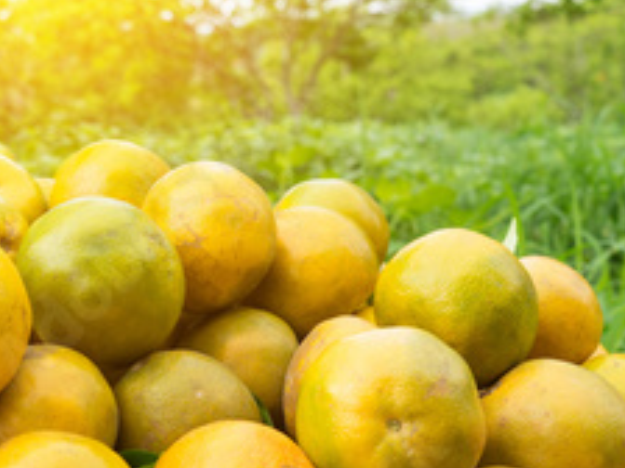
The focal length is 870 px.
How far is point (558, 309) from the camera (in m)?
0.40
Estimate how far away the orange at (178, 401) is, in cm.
34.5
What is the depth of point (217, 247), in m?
0.39
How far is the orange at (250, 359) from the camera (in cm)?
38.9
